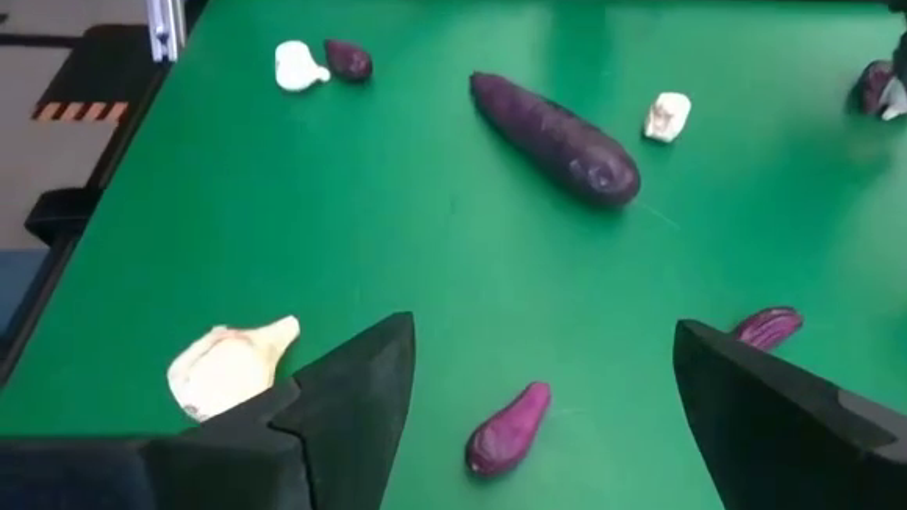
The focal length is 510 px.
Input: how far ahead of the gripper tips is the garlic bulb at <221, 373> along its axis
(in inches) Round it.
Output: Ignoring sideways offset, the garlic bulb at <221, 373> is ahead of the fingertips along the approach axis by 4 inches.
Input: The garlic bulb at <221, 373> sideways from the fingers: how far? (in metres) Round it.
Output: The off-center distance of the garlic bulb at <221, 373> from the gripper centerline is 0.14 metres left.
